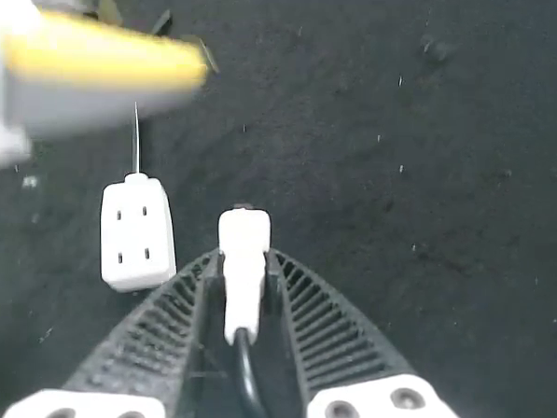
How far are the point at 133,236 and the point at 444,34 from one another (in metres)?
0.224

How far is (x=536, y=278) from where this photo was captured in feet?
0.664

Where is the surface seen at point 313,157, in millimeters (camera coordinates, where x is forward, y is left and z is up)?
(230, -19, 28)

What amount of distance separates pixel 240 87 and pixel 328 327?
0.616ft

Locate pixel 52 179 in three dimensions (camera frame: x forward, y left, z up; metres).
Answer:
(0.224, 0.119, 0.016)

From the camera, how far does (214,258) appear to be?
12.2 centimetres

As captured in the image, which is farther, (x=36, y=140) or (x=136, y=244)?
(x=36, y=140)

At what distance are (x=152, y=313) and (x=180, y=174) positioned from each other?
0.136 meters

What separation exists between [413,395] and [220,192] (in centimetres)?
15.9

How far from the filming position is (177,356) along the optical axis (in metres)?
0.087

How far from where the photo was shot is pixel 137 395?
0.253ft

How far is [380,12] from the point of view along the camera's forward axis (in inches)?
10.94

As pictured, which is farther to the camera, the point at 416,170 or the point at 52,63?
the point at 416,170

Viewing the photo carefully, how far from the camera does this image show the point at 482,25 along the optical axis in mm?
273

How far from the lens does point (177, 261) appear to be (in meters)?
0.206

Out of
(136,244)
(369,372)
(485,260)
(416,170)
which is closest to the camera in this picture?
(369,372)

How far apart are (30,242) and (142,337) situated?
0.152 metres

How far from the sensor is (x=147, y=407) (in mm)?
72

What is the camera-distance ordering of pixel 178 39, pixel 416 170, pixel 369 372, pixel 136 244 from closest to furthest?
1. pixel 369 372
2. pixel 136 244
3. pixel 416 170
4. pixel 178 39

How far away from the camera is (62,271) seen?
0.204 metres

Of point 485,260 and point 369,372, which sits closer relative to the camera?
point 369,372

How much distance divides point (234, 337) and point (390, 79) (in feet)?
0.642

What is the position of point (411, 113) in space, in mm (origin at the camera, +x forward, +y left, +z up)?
(243, -76, 55)
